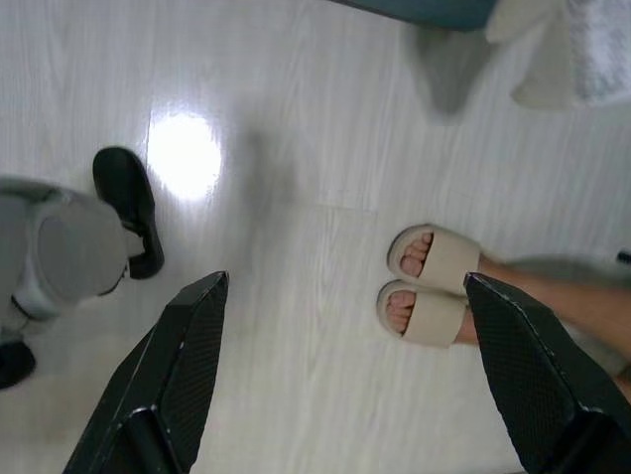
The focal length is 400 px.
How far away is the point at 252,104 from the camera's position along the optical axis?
0.582 m

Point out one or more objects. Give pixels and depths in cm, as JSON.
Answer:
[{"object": "floor", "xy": [296, 148], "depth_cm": 60.6}]

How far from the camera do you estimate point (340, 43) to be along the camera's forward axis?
57.9 centimetres

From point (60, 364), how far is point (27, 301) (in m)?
0.435

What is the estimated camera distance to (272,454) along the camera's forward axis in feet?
2.293

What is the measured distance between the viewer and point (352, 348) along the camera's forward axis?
0.694 m

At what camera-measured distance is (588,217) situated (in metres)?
0.727

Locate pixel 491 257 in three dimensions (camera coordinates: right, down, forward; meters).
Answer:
(0.306, 0.036, 0.696)

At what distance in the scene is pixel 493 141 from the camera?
2.120 ft

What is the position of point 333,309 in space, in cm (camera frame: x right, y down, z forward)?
(3.1, 12.1, 67.3)

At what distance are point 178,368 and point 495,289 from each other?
74 millimetres

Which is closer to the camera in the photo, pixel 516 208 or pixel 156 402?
pixel 156 402

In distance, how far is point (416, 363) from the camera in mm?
724

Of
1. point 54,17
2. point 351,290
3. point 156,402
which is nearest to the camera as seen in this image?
point 156,402

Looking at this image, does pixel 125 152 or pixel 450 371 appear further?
pixel 450 371

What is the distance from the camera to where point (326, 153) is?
61.4 centimetres

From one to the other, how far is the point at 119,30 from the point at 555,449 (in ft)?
2.073

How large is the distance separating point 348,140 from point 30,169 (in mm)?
450
